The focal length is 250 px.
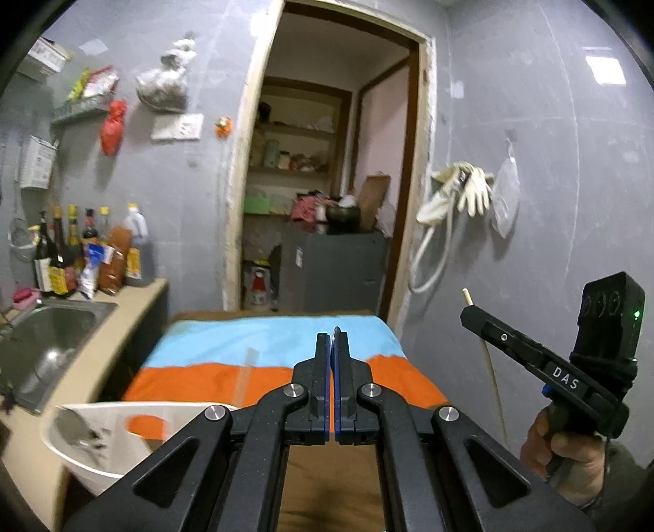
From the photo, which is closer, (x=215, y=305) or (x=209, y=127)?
(x=209, y=127)

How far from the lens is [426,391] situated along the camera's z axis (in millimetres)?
389

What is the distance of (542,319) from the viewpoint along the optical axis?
0.552m

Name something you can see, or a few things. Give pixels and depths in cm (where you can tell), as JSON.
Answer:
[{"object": "hose", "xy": [447, 239], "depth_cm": 88.8}, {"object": "striped cloth", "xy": [277, 340], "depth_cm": 47.7}, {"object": "white utensil holder", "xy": [122, 434]}, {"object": "steel sink", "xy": [52, 336]}, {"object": "chopstick", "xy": [493, 377]}]

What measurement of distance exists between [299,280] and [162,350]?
40.71 inches

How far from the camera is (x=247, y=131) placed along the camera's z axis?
0.693 metres

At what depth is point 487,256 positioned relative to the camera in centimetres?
78.0

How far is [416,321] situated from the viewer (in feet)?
3.712

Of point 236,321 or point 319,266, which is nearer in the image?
point 236,321

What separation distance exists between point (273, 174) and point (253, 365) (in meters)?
1.923

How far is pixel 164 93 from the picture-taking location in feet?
1.563

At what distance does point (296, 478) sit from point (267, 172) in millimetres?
2138

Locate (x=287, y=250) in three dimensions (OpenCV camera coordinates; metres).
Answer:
(-0.259, -0.161, 1.566)

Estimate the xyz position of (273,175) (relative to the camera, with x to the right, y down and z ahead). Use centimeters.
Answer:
(-47.5, -86.4, 199.9)

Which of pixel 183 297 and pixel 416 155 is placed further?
pixel 416 155

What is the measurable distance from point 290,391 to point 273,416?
13 millimetres

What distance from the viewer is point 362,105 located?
1.750 m

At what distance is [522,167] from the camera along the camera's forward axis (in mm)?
594
